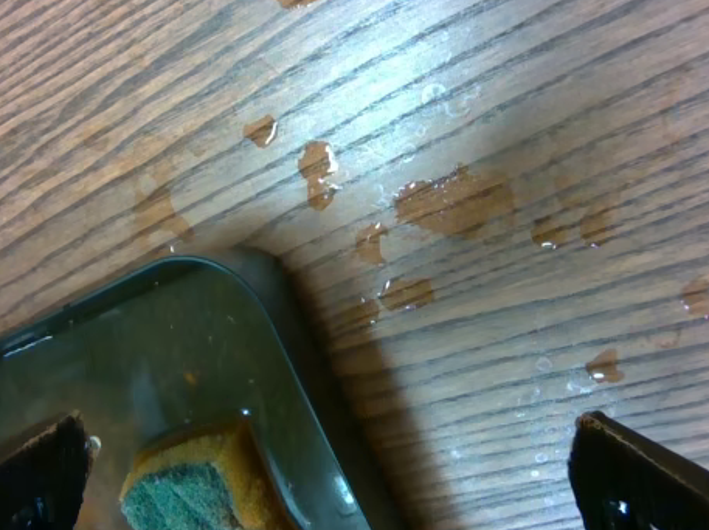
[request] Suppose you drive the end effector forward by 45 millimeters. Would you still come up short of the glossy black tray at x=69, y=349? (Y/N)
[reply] Y
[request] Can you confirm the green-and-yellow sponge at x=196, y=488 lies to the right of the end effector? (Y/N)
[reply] N
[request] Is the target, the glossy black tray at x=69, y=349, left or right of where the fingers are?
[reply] left
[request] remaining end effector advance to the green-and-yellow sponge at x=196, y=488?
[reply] 2.1 inches
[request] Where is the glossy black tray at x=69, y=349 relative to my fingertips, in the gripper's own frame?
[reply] left by 4.2 inches, down by 1.9 inches and forward by 3.8 inches
